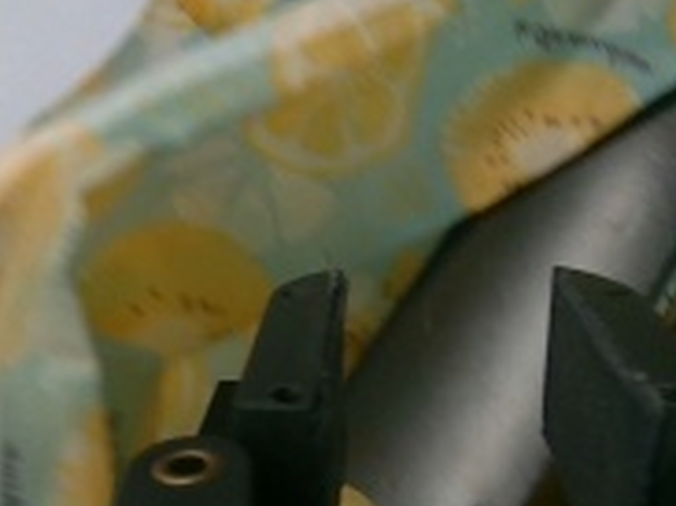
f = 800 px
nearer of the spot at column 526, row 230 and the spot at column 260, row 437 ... the spot at column 260, row 437
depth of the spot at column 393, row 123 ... 18.5cm
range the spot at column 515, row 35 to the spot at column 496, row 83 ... 1.2cm
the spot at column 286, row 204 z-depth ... 18.5cm
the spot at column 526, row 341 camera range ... 16.8cm
